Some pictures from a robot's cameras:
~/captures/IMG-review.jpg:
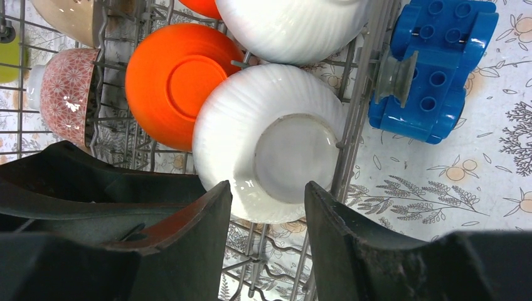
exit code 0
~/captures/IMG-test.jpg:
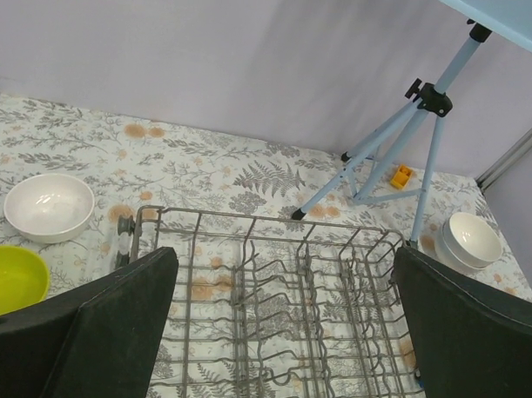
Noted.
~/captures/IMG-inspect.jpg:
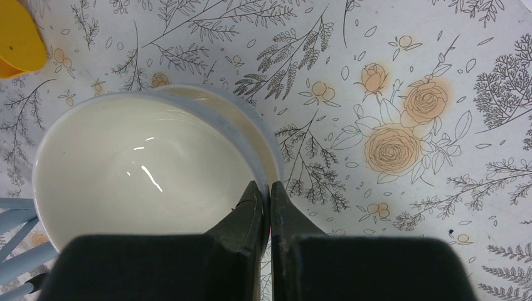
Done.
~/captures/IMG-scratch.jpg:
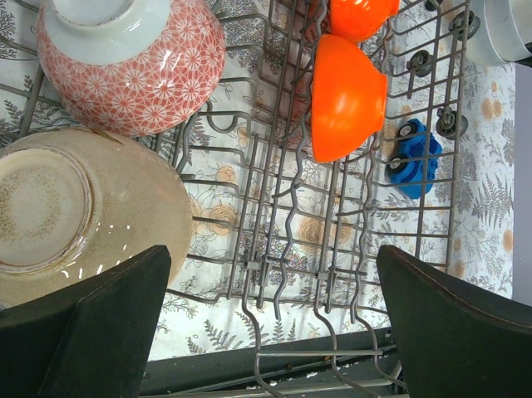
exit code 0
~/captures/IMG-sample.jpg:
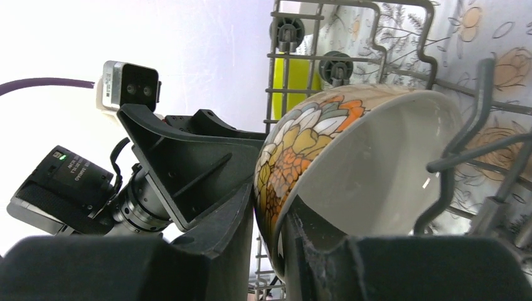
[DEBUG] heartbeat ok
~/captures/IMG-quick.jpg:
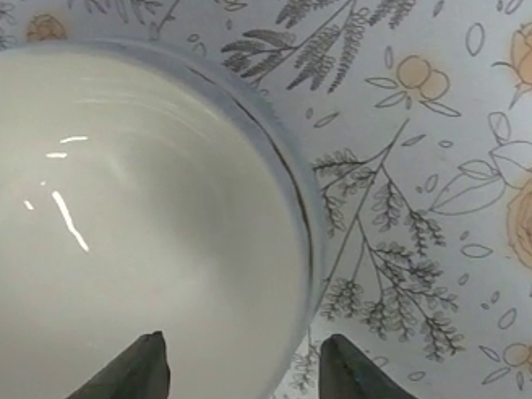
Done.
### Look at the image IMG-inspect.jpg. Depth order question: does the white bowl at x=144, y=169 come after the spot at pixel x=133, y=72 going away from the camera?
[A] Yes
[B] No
B

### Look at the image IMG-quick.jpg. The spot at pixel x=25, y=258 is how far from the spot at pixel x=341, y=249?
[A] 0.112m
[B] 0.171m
A

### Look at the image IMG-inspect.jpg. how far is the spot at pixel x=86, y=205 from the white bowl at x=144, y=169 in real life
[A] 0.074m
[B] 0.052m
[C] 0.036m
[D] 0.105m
C

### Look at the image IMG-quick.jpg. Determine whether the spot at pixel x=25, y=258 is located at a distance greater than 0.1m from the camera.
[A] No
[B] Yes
B

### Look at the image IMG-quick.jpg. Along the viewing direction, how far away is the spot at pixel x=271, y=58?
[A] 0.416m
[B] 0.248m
B

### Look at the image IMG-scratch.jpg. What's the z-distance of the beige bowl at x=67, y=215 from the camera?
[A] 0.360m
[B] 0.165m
B

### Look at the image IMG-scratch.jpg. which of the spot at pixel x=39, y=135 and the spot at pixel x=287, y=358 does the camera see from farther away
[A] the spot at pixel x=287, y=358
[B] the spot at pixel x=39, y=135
A

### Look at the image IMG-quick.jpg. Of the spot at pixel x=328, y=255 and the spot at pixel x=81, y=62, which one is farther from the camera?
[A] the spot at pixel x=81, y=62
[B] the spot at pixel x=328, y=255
B

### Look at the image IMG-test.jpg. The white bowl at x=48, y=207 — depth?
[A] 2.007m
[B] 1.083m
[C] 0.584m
C

